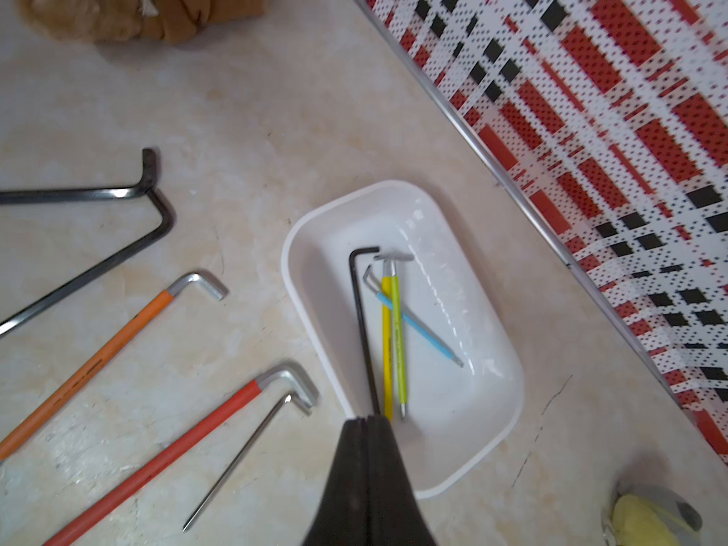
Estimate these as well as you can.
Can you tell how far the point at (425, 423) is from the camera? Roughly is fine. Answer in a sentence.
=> The distance from the camera to the point at (425, 423) is 13 in.
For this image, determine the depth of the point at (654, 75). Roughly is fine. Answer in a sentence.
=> Along the camera's viewing axis, the point at (654, 75) is 11 in out.
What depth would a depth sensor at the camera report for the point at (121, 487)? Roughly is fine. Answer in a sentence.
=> Looking through the camera, the point at (121, 487) is about 10 in away.
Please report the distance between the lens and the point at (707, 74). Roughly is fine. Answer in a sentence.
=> The point at (707, 74) is at a depth of 10 in.
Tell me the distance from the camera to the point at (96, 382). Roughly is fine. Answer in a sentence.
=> The depth of the point at (96, 382) is 10 in.
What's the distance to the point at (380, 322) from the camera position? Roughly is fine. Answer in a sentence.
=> The distance between the lens and the point at (380, 322) is 13 in.
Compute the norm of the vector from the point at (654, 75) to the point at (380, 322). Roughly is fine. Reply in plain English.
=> Straight-line distance, the point at (654, 75) to the point at (380, 322): 13 in.
